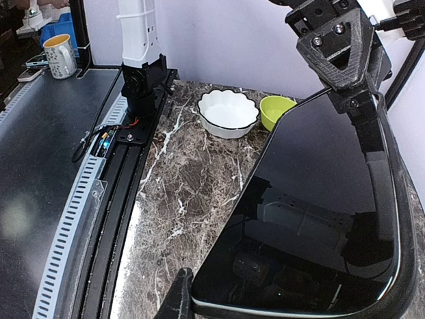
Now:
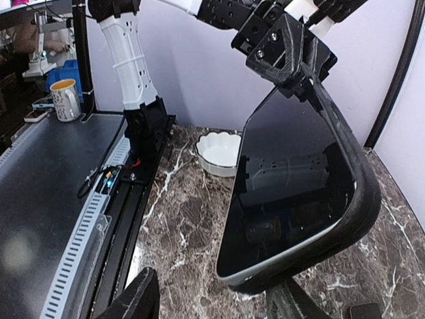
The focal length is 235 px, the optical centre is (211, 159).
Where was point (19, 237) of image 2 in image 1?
[15, 207]
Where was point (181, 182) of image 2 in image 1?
[181, 143]
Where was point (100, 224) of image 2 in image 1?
[95, 191]
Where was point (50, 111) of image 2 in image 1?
[44, 69]
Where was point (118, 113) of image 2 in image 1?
[115, 67]
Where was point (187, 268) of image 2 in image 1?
[184, 237]
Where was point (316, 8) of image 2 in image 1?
moved
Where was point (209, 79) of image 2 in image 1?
[214, 32]
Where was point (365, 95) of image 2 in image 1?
hidden
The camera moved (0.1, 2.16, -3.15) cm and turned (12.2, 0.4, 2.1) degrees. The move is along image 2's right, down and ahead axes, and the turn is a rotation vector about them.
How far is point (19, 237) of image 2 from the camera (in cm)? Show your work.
Match in image 1: (15, 207)
Lens distortion: too large to triangulate
Depth: about 33.5 cm
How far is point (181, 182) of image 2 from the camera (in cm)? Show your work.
Match in image 1: (181, 143)
Lens distortion: small
With the camera's turn undone = (181, 143) rotated by (-12.2, -0.4, -2.1) degrees = (179, 194)
Parallax in y = 194 - 182 = 12 px
Pixels from centre = 194 - 159 = 35 px
Depth = (focal length * move down - pixels from centre * move ahead) / parallax = (235 * 2.16 - 35 * (-3.15)) / 12 = (507.6 - (-110.25)) / 12 = 617.85 / 12 = 51.5 cm
